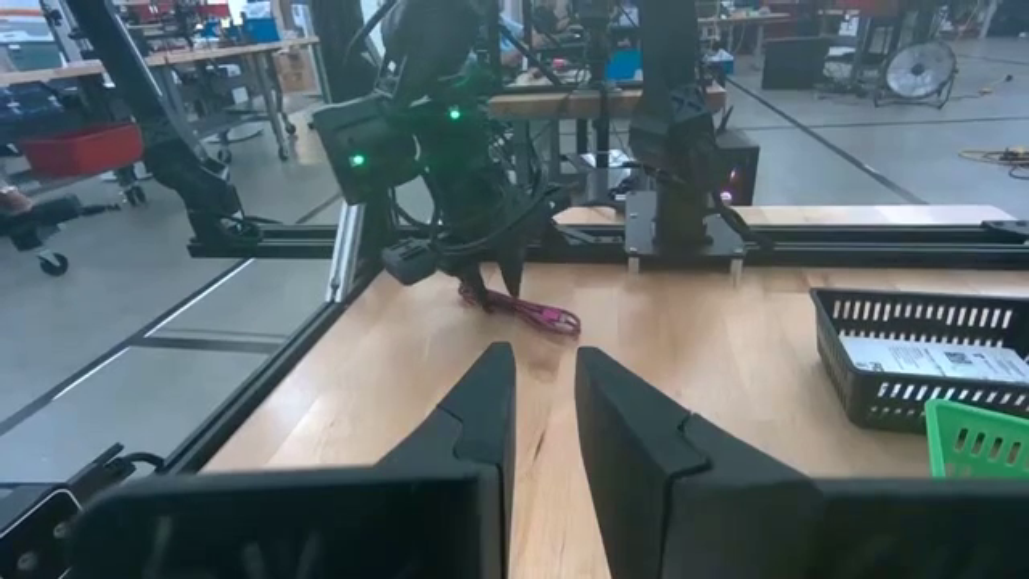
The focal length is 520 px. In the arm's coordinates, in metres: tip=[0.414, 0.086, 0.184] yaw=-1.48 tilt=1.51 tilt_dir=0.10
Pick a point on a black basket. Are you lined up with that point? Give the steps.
Black basket: at (941, 319)
Going straight down, the gripper lands: below the image
Gap right in the image ≈ 0.297 m
Gap up in the image ≈ 0.248 m
Image right, in the arm's axes = (cos(yaw), sin(yaw)) = (cos(-1.48), sin(-1.48)) = (0.091, -0.996)
Image up, in the arm's axes = (-sin(yaw), cos(yaw)) = (0.996, 0.091)
Move = gap right · image right + gap up · image up = 0.297 · (0.091, -0.996) + 0.248 · (0.996, 0.091) = (0.274, -0.273) m
Target = tip + move = (0.414, 0.086) + (0.274, -0.273) = (0.688, -0.187) m
Length of the move = √(0.274² + (-0.273)²) = 0.387 m
Lined up (within 0.02 m)? 0.387 ≥ 0.02, so no
